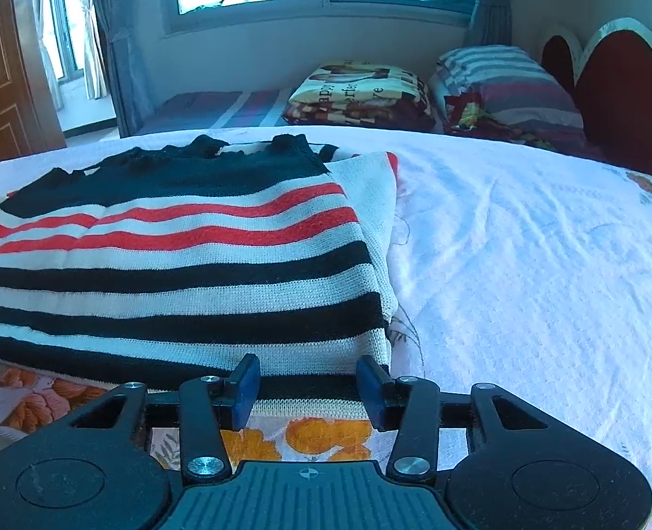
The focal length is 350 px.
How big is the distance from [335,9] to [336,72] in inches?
17.96

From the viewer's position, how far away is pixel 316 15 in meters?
1.404

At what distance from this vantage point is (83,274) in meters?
0.198

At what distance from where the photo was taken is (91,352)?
0.526 ft

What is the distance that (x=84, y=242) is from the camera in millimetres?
219

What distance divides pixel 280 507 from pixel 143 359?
0.144 metres

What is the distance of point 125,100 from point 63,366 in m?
1.879

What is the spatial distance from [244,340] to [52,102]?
276.8 centimetres

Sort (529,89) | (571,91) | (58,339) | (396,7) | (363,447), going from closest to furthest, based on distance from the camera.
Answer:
(363,447), (58,339), (529,89), (571,91), (396,7)

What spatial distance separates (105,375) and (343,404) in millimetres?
125

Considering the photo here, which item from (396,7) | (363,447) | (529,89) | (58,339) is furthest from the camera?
(396,7)

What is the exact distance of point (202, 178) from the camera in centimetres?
29.7

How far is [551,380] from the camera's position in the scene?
15.4cm

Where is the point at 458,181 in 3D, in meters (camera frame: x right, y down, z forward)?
(0.128, -0.082, 0.314)

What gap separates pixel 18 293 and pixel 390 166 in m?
0.338

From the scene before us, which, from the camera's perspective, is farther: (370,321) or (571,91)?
(571,91)

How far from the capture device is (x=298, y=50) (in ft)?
4.934

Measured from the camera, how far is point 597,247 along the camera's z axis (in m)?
0.234

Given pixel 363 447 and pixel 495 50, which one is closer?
pixel 363 447

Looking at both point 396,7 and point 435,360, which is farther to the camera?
point 396,7

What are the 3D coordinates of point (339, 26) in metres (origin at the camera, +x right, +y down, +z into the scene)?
(0.081, -1.173, 1.422)

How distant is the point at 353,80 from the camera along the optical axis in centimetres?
117.5

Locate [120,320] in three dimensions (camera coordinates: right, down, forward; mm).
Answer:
(-120, 32, 177)
